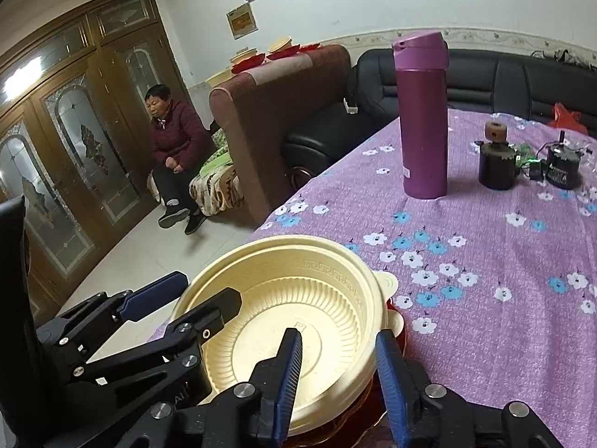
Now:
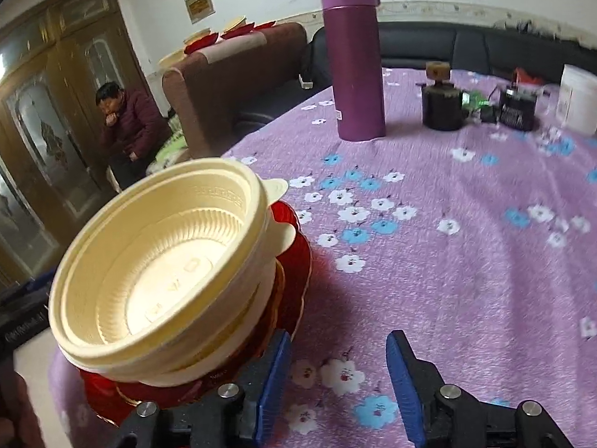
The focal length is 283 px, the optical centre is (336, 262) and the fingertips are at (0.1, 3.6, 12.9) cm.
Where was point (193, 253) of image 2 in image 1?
[295, 316]
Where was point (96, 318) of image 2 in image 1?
[206, 368]
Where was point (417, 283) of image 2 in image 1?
[477, 345]
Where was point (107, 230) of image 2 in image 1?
[210, 288]
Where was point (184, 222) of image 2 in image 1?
[283, 286]
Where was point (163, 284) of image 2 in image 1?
[270, 341]
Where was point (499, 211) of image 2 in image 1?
[544, 279]
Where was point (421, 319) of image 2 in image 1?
[479, 375]
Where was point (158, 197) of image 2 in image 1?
[260, 262]
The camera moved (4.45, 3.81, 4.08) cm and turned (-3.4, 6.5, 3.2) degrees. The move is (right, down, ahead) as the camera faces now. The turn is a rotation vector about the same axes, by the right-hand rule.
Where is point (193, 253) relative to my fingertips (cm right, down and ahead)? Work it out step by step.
Match in image 1: (295, 316)
Lens distortion: too large to triangulate
Depth by eye: about 17.6 cm
Right of the camera: about -9.8 cm
Down from the camera: about -0.6 cm
From the fingertips = (right, down, depth) - fingertips = (-9.8, -0.6, 17.6) - (0.1, 3.6, 12.9) = (-9.9, -4.2, 4.7) cm
If I closed now, would that point be between the fingertips? no
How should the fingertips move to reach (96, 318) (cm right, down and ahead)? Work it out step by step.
Match in image 1: (206, 368)
Lens distortion: too large to triangulate
Depth by eye: about 12.7 cm
Right of the camera: about -15.0 cm
Down from the camera: about 3.5 cm
From the fingertips = (right, down, depth) - fingertips = (-15.0, 3.5, 12.7) - (0.1, 3.6, 12.9) = (-15.1, -0.1, -0.2) cm
If I closed now, would that point be between the fingertips? no
